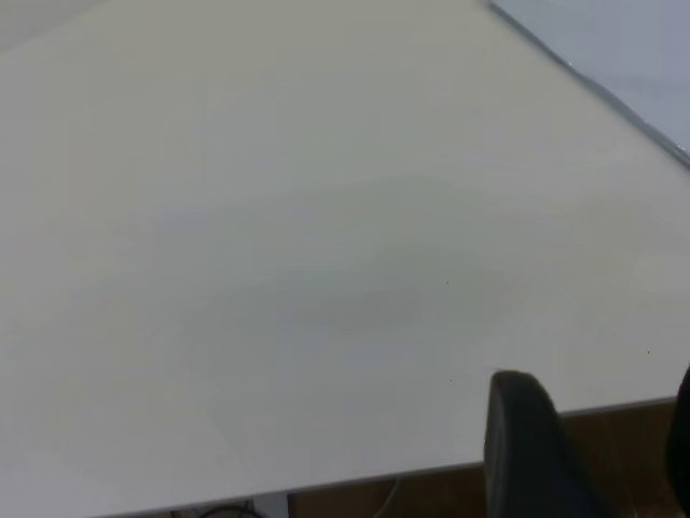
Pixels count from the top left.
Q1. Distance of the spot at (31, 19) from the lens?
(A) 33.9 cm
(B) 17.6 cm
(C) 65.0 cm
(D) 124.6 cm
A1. (C) 65.0 cm

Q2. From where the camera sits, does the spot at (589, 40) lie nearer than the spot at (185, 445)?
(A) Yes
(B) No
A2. (B) No

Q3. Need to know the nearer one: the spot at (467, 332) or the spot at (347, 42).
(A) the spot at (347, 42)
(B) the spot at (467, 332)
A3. (B) the spot at (467, 332)

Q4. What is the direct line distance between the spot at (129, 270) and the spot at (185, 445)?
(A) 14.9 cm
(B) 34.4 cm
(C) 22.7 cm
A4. (A) 14.9 cm

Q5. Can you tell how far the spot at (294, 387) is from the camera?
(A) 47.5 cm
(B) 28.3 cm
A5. (A) 47.5 cm

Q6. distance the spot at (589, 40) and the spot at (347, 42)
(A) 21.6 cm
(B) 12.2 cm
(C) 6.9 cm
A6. (A) 21.6 cm

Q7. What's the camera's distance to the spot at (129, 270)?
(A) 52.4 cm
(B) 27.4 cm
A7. (A) 52.4 cm

